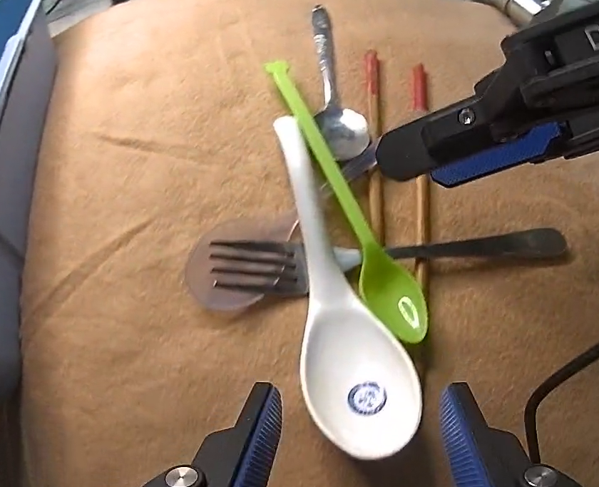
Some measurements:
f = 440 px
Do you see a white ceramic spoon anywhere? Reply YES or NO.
YES
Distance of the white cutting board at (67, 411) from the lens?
I can't tell, because I don't see any white cutting board.
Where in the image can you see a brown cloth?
(141, 206)
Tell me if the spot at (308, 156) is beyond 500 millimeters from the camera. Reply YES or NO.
NO
